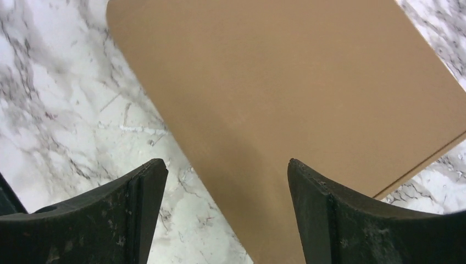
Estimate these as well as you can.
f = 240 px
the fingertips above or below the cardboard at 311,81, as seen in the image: below
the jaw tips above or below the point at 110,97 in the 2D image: below
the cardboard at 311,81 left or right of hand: right
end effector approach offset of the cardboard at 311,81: 0.098 meters
